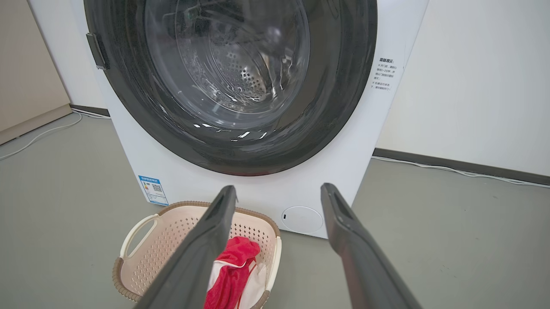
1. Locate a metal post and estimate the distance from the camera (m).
Can't see any metal post
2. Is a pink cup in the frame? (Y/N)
N
